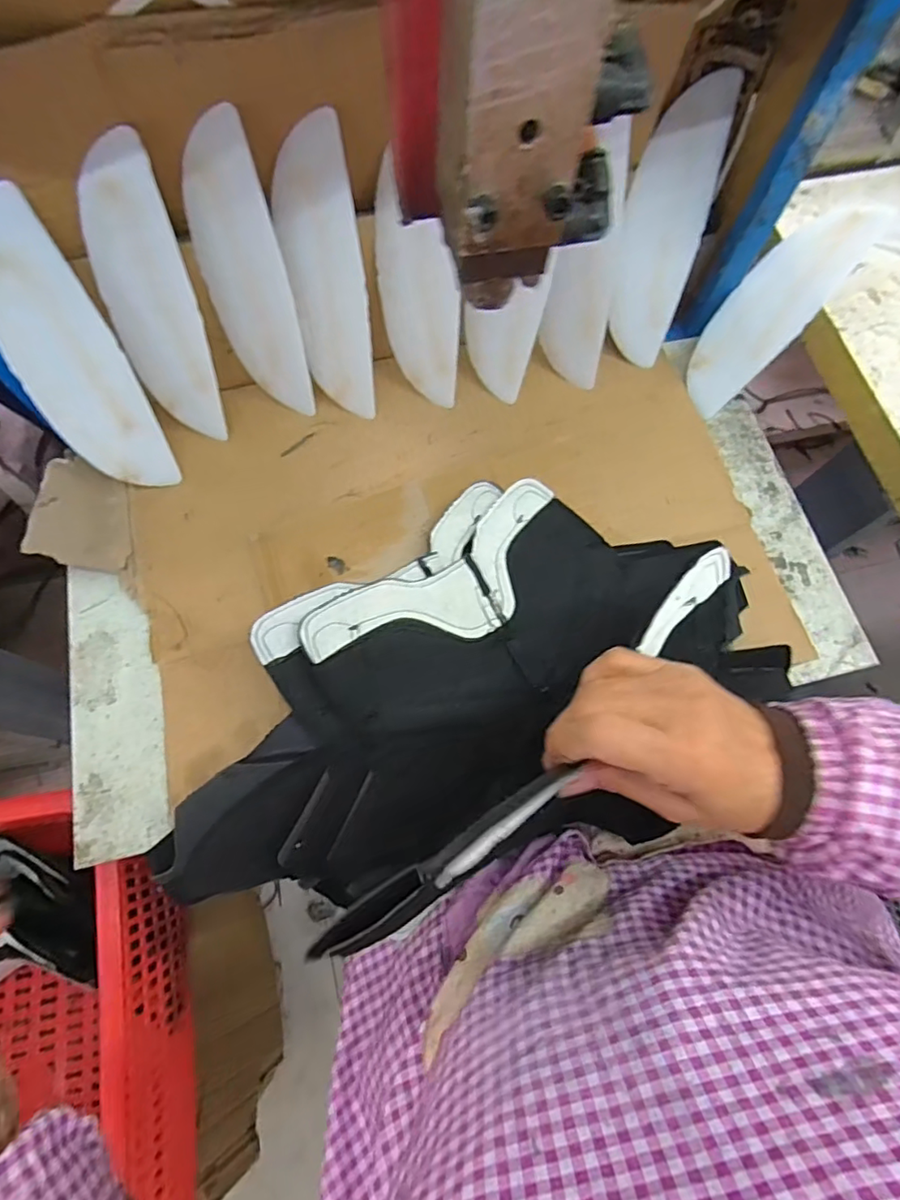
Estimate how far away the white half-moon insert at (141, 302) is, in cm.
44.7
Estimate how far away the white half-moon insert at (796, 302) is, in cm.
54.4
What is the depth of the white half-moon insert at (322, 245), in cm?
46.6
